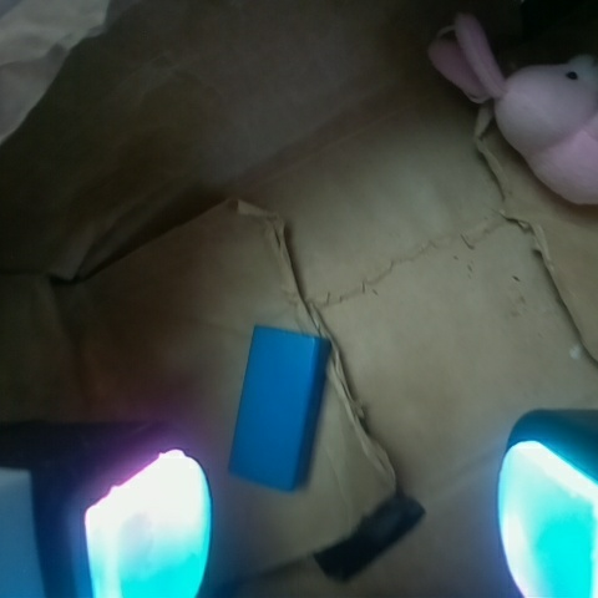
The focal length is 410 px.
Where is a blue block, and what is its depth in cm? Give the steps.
Location: (285, 373)
Endpoints: (265, 484), (293, 332)
Size in pixels = √((293 - 265)² + (484 - 332)²) = 155 px
Real size ≈ 6.6 cm
Depth = focal length × real size / size in pixels = 410 × 6.6 / 155 = 17.5 cm
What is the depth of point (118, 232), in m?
0.184
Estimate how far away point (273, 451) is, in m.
0.174
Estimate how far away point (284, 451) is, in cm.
17.3
